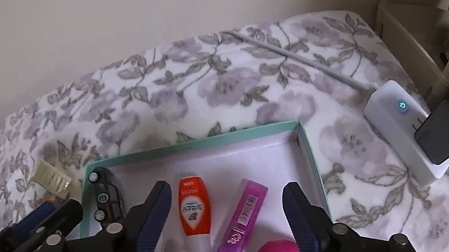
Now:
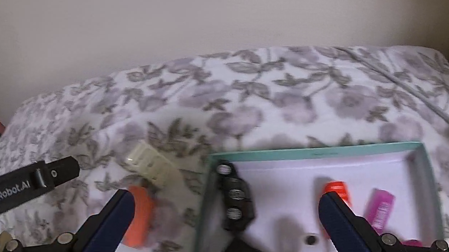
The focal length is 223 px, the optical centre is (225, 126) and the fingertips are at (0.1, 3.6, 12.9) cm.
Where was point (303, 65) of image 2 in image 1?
[182, 58]
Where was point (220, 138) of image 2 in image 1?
[105, 146]
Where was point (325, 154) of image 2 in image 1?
[180, 150]
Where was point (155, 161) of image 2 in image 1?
[54, 176]
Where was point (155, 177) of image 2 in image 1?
[57, 191]
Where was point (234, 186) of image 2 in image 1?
[101, 191]
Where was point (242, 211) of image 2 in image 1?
[106, 212]
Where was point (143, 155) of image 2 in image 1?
[44, 173]
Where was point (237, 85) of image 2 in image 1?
[123, 92]
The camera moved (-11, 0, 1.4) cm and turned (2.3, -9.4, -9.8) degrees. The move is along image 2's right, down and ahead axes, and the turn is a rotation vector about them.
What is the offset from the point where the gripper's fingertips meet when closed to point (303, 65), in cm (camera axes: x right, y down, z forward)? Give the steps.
In image 1: (182, 58)
Lens distortion: too large to triangulate
Estimated depth ≈ 31.2 cm
Right of the camera ≈ 11.7 cm
Down from the camera ≈ -9.3 cm
From the fingertips = (right, down, depth) - fingertips = (11.7, -9.3, 31.2) - (0.1, 3.6, 12.9) = (11.6, -12.9, 18.3) cm
Is that point where the fingertips would close? no
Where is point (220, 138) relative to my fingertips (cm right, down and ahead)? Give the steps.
In image 1: (105, 146)
Lens distortion: too large to triangulate
Estimated depth ≈ 26.9 cm
Right of the camera = (x - centre x) · depth / focal length = (220 - 225) · 26.9 / 223 = -0.6 cm
Down from the camera = (y - centre y) · depth / focal length = (138 - 126) · 26.9 / 223 = 1.4 cm
From the fingertips = (right, down, depth) - fingertips = (-0.6, 1.4, 26.9) - (0.1, 3.6, 12.9) = (-0.7, -2.2, 14.0) cm
Is that point where the fingertips would close? no
